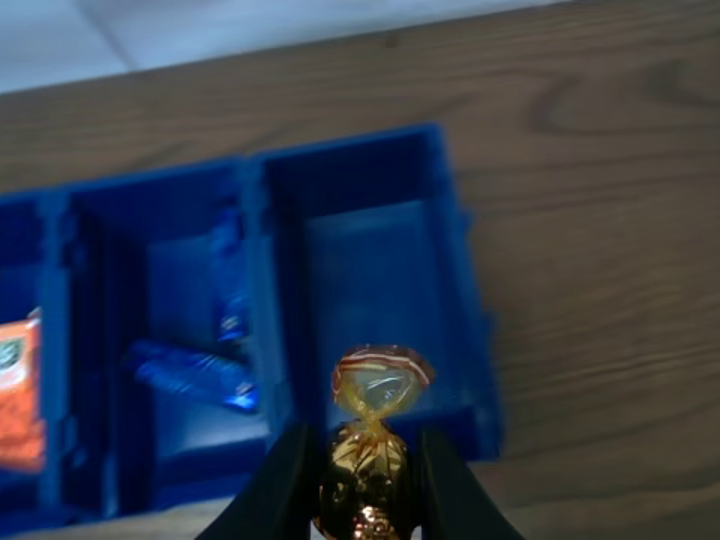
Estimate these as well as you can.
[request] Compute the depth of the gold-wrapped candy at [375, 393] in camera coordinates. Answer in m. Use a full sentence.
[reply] The camera is separated from the gold-wrapped candy at [375, 393] by 0.09 m.
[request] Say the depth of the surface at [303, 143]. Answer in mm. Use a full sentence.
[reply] In camera coordinates, the surface at [303, 143] has a depth of 345 mm.
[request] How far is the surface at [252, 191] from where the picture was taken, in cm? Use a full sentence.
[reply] The distance from the camera to the surface at [252, 191] is 25 cm.
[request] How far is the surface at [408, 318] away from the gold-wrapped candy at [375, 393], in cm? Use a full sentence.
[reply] The distance separating the surface at [408, 318] and the gold-wrapped candy at [375, 393] is roughly 22 cm.
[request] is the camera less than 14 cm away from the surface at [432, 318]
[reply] nope
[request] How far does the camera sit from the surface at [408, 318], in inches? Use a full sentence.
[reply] The surface at [408, 318] appears at a camera distance of 12 in.
